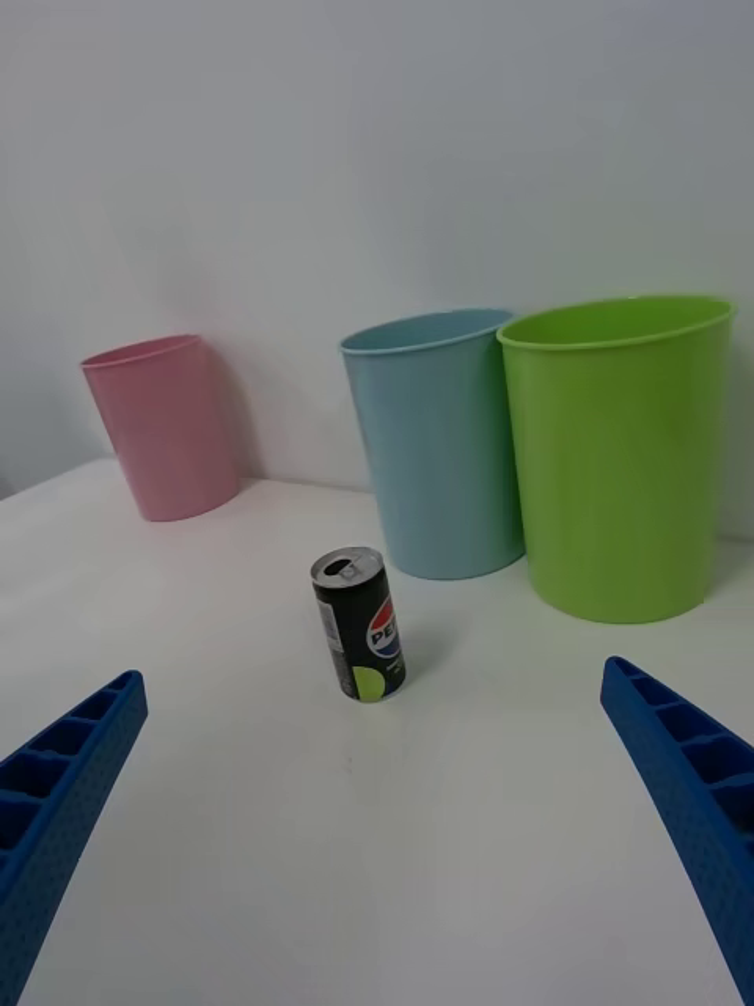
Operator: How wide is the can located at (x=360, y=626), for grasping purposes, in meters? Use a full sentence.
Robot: The width across the can located at (x=360, y=626) works out to 0.050 m.
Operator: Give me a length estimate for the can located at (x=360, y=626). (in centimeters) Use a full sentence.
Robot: Judging from the image, the can located at (x=360, y=626) is about 11.4 cm long.
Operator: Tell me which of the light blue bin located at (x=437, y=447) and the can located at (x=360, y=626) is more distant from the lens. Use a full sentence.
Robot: Of the light blue bin located at (x=437, y=447) and the can located at (x=360, y=626), the camera is farther from the light blue bin.
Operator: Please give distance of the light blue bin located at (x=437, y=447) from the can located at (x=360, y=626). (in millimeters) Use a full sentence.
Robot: As the crow flies, the light blue bin located at (x=437, y=447) to the can located at (x=360, y=626) is 177 mm.
